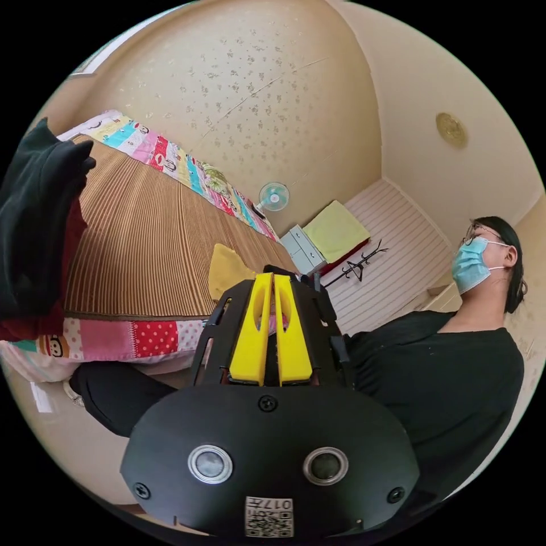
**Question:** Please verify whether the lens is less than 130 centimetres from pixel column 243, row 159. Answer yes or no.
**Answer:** No

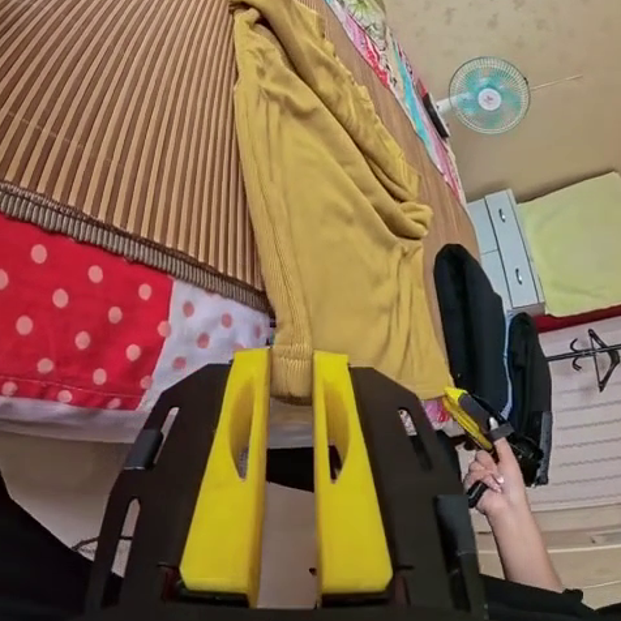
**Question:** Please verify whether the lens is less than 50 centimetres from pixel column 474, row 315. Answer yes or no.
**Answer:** No

